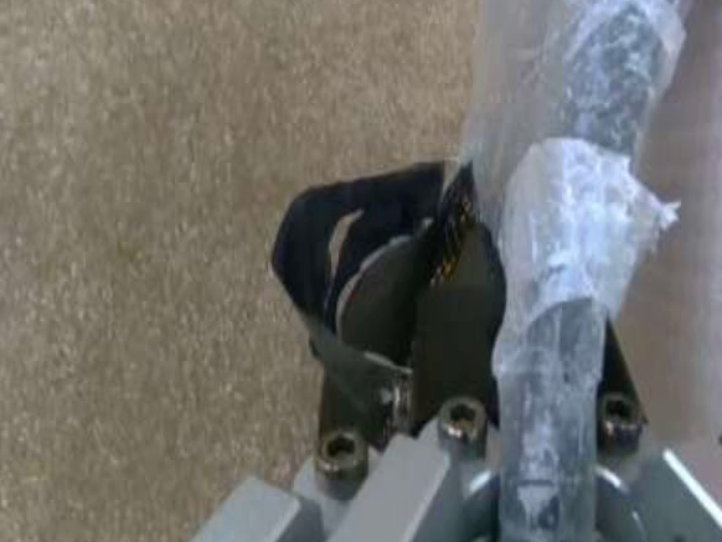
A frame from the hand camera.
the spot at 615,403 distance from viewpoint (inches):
3.9
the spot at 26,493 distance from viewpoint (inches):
13.0
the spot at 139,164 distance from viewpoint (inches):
15.4
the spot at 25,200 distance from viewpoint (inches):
14.5
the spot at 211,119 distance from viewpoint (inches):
16.1
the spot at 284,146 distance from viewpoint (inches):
16.5
